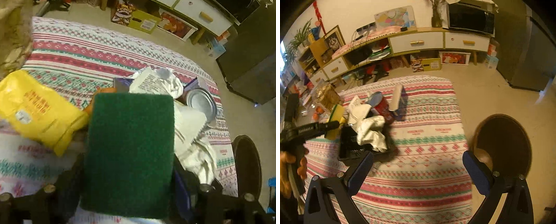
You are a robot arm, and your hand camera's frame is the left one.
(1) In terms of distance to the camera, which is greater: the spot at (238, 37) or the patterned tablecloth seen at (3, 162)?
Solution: Between the spot at (238, 37) and the patterned tablecloth seen at (3, 162), the one lying at greater depth is the spot at (238, 37).
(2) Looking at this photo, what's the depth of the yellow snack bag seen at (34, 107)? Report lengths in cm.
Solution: The camera is separated from the yellow snack bag seen at (34, 107) by 15.2 cm.
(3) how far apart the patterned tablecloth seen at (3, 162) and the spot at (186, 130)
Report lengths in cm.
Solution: As the crow flies, the patterned tablecloth seen at (3, 162) to the spot at (186, 130) is 20.8 cm.
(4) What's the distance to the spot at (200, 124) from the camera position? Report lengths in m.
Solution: The depth of the spot at (200, 124) is 0.181 m.
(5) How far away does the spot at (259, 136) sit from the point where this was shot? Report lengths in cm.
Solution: In this image, the depth of the spot at (259, 136) is roughly 122.7 cm.
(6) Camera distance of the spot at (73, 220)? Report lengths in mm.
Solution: The spot at (73, 220) lies at roughly 138 mm from the camera.
